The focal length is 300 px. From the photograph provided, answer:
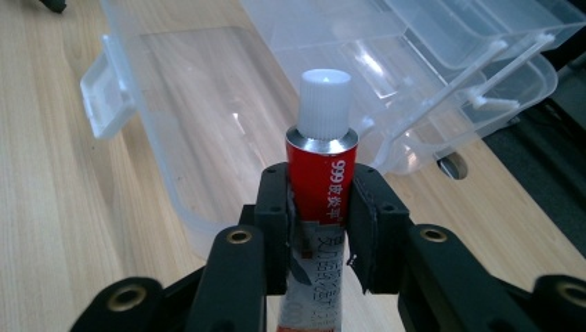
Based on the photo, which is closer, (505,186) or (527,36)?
(527,36)

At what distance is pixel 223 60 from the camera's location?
15.50 inches

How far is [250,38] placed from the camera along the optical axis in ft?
1.405

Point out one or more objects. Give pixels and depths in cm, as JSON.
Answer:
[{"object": "red-and-white tube", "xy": [322, 187], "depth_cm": 8.8}]

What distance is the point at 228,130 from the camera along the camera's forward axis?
34.1cm

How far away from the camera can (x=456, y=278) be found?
0.183 ft

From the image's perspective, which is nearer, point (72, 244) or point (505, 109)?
point (72, 244)

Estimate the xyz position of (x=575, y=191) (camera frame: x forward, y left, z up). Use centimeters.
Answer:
(143.5, -136.1, -12.3)

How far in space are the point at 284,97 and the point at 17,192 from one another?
0.283 metres

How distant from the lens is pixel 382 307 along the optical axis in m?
0.282

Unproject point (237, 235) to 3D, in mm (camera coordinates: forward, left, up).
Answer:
(72, 13, -17)

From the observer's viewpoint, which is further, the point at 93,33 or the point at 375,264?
the point at 93,33

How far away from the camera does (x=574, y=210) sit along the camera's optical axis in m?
1.366

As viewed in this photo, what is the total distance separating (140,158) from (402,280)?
289 mm

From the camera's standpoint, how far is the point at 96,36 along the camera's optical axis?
1.190 feet

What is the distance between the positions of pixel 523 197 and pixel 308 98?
45.0cm

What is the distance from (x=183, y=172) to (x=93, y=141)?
9.3 cm

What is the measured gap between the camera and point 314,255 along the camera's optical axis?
97 mm
